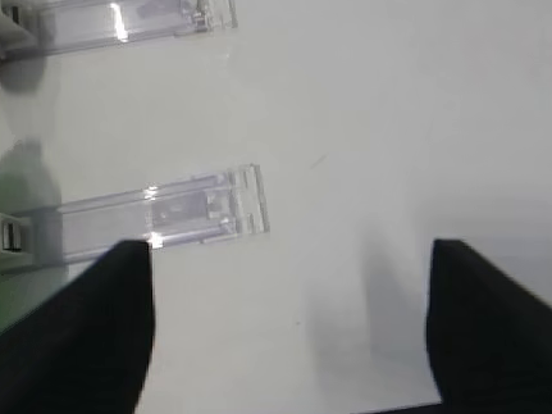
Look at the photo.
<question>How far back from the lens is the spot at pixel (548, 314)? Give it in millimeters.</question>
<answer>90 millimetres</answer>
<question>What distance is the spot at pixel (4, 335) from the camera at? Give it in millimeters.</question>
<answer>86 millimetres</answer>
<question>Now determine: the spot at pixel (181, 328) or the spot at pixel (89, 374), which is farther from the camera?</question>
<answer>the spot at pixel (181, 328)</answer>
<question>From the camera, how far is the spot at pixel (283, 217)? Give it in millimeters.</question>
<answer>345 millimetres</answer>
<question>Depth reading at the spot at pixel (310, 353)? Give it in millimeters.</question>
<answer>332 millimetres</answer>
<question>How far away does the spot at pixel (30, 294) sit from the point where this was shot? Give it in millimeters.</question>
<answer>350 millimetres</answer>
